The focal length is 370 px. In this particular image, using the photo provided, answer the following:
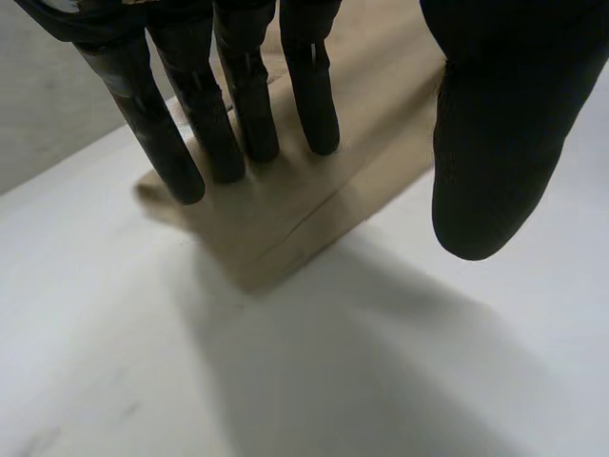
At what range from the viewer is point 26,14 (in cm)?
52.7

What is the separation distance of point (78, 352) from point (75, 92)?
1.558ft

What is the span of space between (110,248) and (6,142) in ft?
1.167

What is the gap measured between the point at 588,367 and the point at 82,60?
0.714 m

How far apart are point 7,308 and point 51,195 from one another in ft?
0.708

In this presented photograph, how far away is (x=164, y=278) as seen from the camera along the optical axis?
323 millimetres

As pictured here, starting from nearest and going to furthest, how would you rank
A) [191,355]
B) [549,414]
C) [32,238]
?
[549,414]
[191,355]
[32,238]

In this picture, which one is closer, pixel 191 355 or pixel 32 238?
pixel 191 355

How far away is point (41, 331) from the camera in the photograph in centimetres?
31.4

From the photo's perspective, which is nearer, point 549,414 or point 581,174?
point 549,414

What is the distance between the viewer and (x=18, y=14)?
1.714ft

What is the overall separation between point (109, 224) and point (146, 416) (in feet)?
0.787

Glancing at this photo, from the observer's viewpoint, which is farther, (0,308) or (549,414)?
(0,308)

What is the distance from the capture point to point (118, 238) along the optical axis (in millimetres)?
382

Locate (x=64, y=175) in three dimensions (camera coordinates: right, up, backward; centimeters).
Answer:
(-36.0, 8.4, -55.3)

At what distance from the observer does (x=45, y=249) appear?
0.407 meters

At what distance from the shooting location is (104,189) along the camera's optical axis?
472 millimetres

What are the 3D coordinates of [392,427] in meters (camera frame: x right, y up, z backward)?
(0.047, -0.107, -0.201)

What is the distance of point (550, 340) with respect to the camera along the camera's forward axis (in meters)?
0.211

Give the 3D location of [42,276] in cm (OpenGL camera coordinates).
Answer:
(-26.4, -4.5, -37.2)

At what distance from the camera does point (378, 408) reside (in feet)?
0.688

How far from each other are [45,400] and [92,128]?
1.606ft

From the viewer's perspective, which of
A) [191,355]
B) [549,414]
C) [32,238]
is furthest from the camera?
[32,238]
